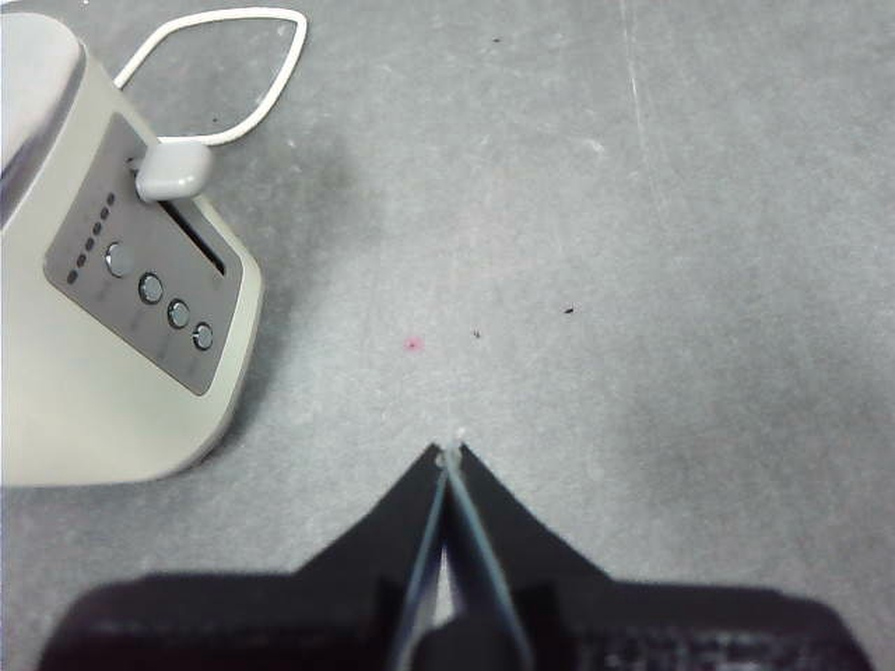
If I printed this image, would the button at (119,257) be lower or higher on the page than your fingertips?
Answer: Higher.
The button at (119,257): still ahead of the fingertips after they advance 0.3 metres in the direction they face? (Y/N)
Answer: N.
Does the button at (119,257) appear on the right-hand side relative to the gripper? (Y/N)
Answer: N.
